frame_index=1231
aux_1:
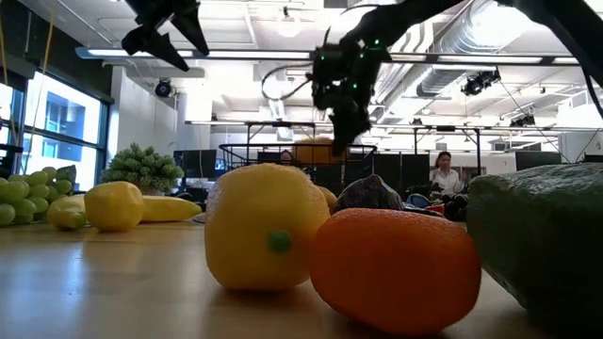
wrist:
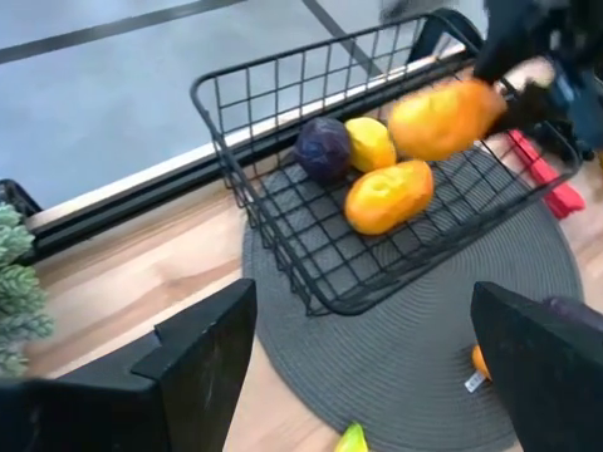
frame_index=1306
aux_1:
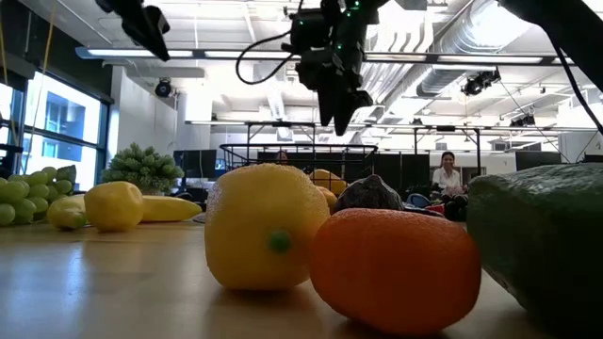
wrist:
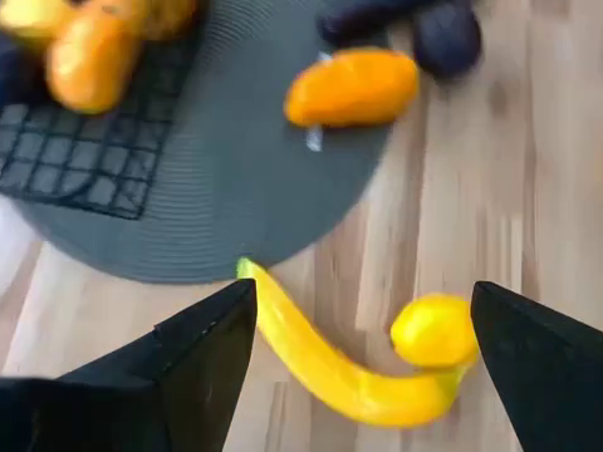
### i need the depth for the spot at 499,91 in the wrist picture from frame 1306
Close to 36.2 centimetres.

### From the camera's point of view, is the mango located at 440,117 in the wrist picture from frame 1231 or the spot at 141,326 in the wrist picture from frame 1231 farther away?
Probably the spot at 141,326 in the wrist picture from frame 1231.

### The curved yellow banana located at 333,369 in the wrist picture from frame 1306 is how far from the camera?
Close to 28.5 centimetres.

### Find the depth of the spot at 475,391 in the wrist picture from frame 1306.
30.0 centimetres.

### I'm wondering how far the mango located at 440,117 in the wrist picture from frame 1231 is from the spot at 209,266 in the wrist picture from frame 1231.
I'd say 24.0 centimetres.

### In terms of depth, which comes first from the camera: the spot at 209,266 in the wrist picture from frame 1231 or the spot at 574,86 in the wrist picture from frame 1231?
That would be the spot at 574,86 in the wrist picture from frame 1231.

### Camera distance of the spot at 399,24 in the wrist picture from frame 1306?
Around 38.5 centimetres.

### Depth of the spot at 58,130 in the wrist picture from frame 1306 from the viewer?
The camera is 37.8 centimetres from the spot at 58,130 in the wrist picture from frame 1306.

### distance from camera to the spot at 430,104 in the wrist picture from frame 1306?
Somewhere near 36.3 centimetres.

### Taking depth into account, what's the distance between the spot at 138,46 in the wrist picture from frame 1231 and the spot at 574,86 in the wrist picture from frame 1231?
Looks like 173.1 centimetres.

